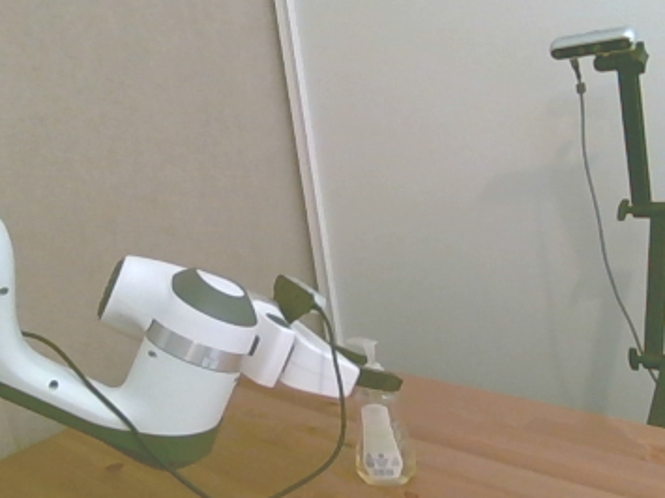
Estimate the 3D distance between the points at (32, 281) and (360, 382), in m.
0.42
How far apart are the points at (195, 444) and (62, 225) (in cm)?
23.5
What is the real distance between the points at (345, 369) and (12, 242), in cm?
36.3
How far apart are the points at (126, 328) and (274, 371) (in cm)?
15.1
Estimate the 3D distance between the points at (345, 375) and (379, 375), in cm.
10.8
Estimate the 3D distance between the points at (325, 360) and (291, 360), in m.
0.04
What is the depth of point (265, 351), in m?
0.75
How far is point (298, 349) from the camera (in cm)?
75.5
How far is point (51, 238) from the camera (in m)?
0.53
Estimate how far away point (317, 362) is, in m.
0.75
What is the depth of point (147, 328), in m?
0.73
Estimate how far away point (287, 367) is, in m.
0.76
